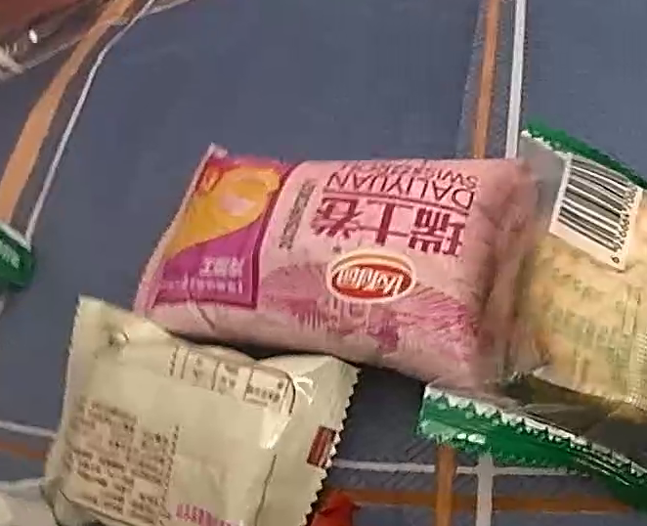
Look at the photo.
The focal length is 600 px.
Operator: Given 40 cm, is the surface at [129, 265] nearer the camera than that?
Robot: Yep.
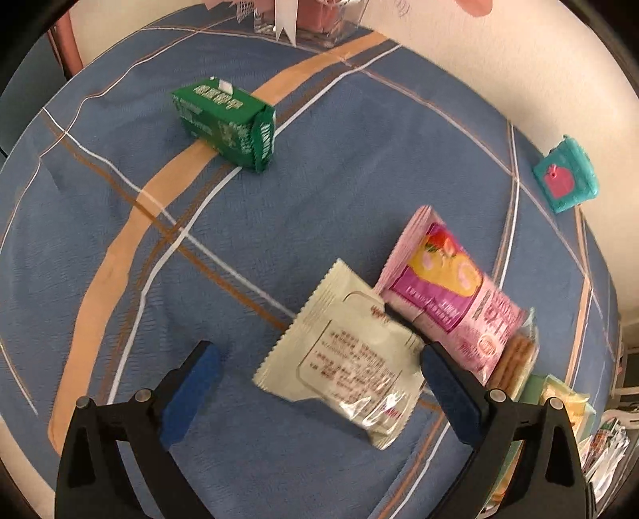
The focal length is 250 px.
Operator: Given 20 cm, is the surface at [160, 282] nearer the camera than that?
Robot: Yep.
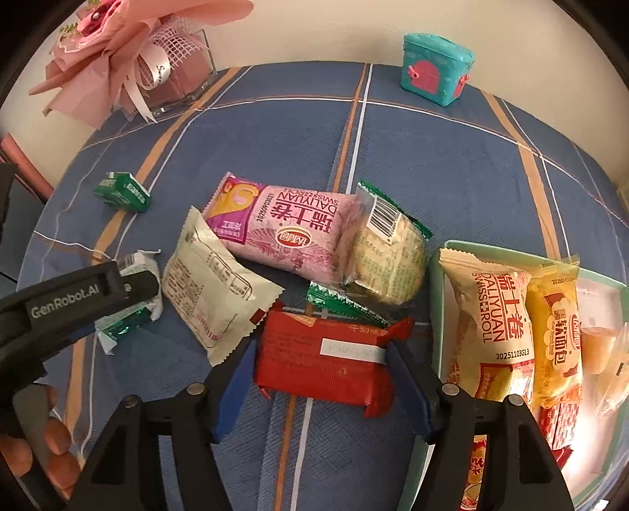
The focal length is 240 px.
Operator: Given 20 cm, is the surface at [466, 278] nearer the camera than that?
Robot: Yep.
